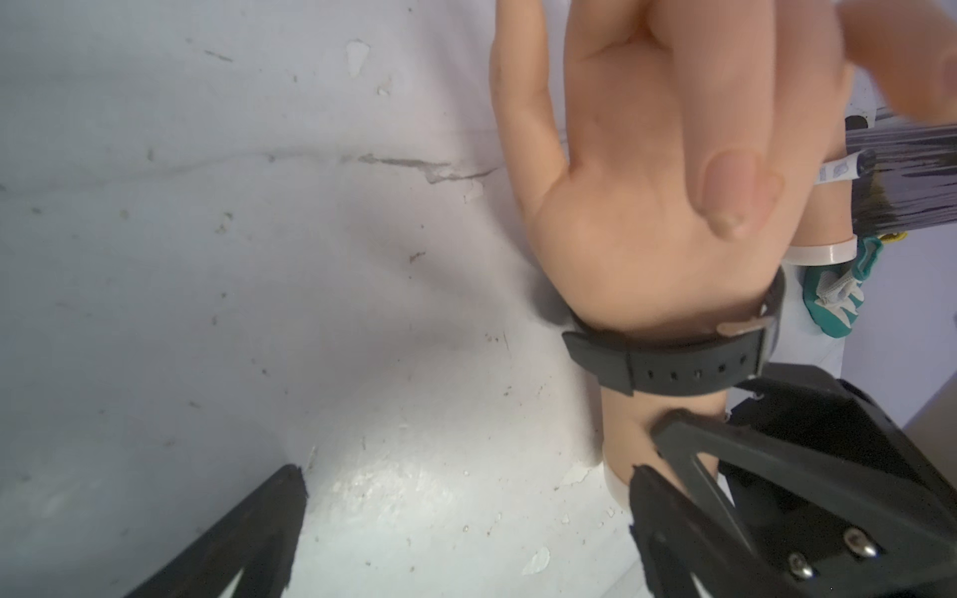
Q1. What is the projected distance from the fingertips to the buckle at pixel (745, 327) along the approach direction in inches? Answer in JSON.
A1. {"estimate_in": 1.1}

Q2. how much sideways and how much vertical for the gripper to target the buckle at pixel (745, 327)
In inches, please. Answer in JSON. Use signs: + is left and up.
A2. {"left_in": -3.5, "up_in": 1.2}

